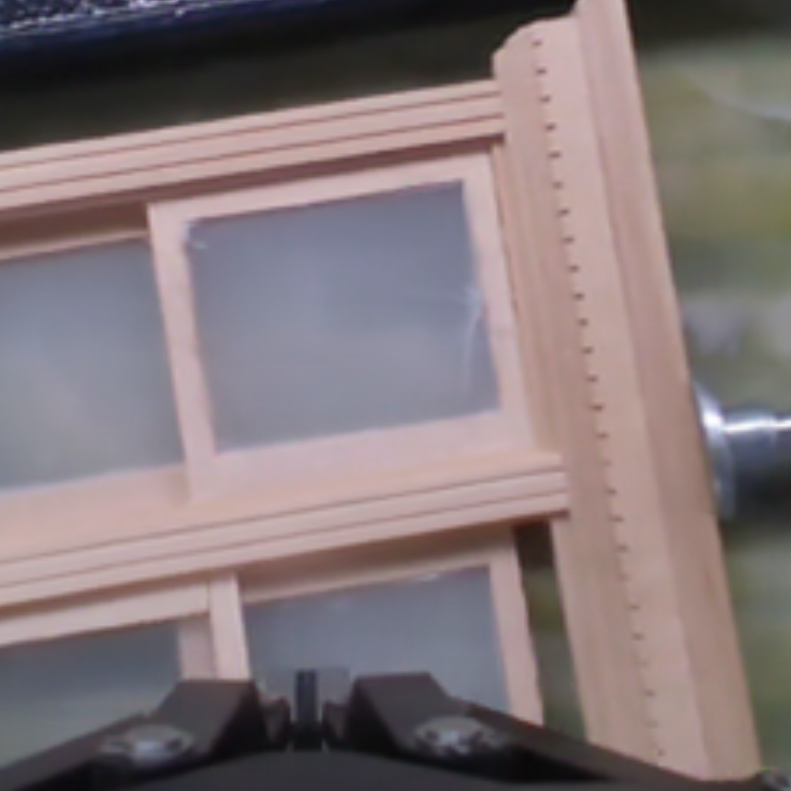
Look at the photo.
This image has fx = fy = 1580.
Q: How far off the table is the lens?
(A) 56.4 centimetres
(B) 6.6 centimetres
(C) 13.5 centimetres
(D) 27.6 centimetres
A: (D)
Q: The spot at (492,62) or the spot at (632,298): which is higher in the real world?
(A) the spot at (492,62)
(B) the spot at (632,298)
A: (B)
